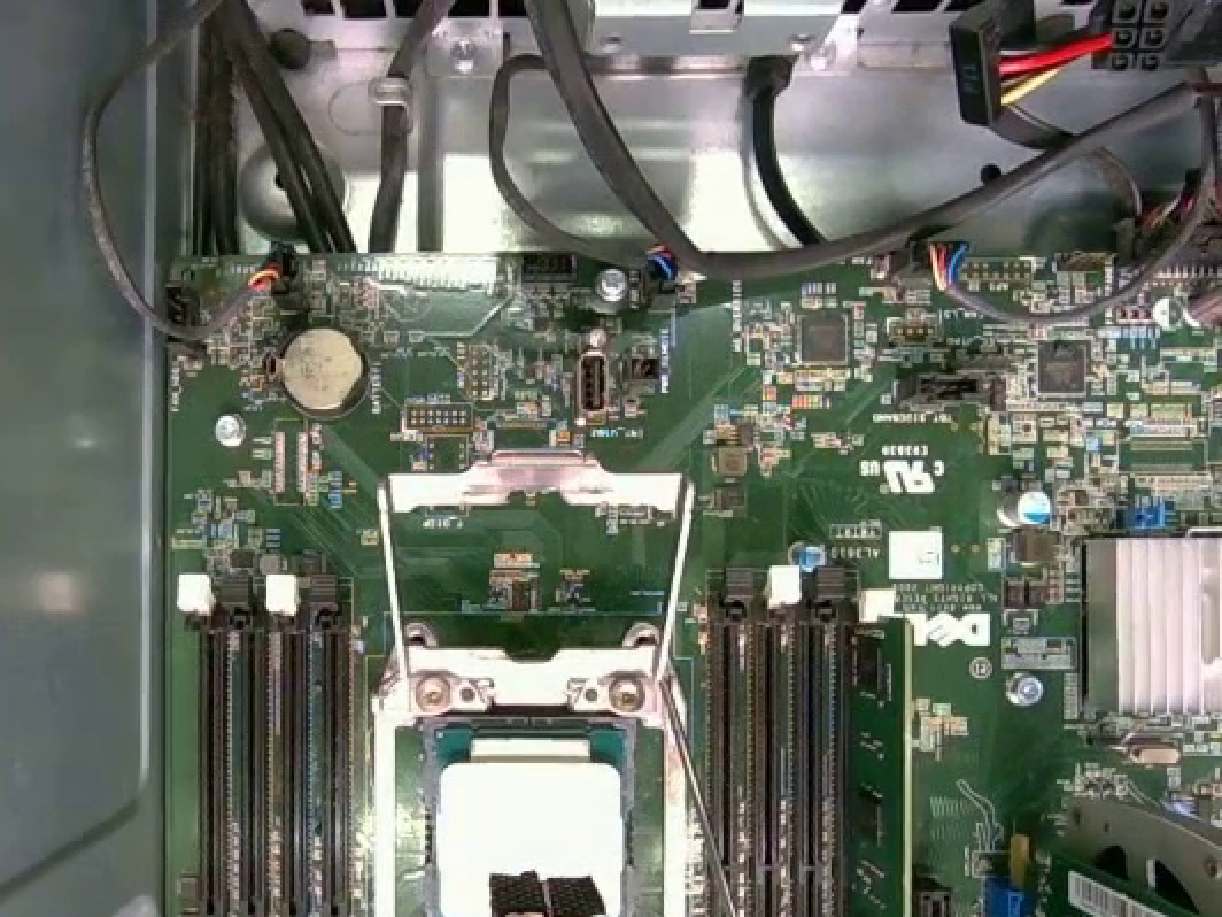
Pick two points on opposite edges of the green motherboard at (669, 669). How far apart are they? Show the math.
True size ~ 23.1 cm
Opposite edges: (167, 656), (1143, 682)
Size in the image = sqrt((1143 - 167)**2 + (682 - 656)**2) = 976 px
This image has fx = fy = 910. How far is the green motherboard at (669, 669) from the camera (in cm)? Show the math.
Depth = focal length * true size / size in the image = 910 * 23.1 / 976 = 21.5 cm
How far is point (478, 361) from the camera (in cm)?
22.5
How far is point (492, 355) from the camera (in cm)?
22.4
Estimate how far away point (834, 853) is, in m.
0.22
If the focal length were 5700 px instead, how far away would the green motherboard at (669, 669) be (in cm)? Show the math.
Depth = focal length * true size / size in the image = 5700 * 23.1 / 976 = 134.9 cm
